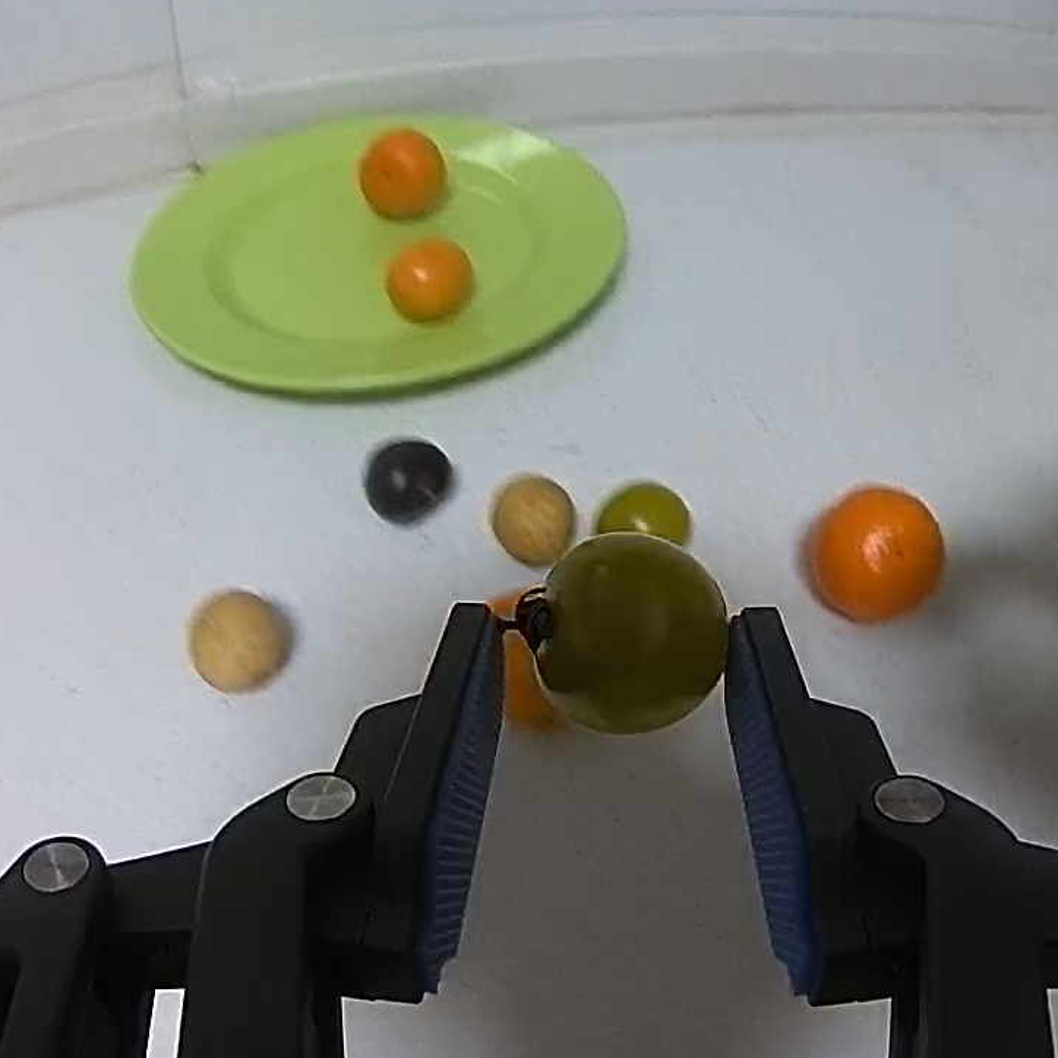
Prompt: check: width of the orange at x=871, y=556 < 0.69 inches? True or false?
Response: False

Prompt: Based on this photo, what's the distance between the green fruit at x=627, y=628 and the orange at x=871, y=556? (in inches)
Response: 5.9 inches

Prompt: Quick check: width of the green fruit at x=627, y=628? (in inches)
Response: 1.1 inches

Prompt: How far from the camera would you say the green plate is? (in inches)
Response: 14.7 inches

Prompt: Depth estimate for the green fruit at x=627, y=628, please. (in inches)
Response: 4.4 inches

